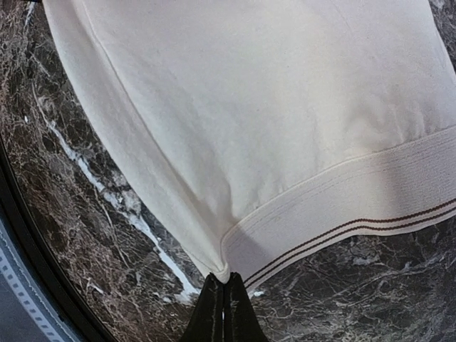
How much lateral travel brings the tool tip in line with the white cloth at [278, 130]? Right by 2.4 cm.
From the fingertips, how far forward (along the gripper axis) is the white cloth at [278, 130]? 3.6 cm.
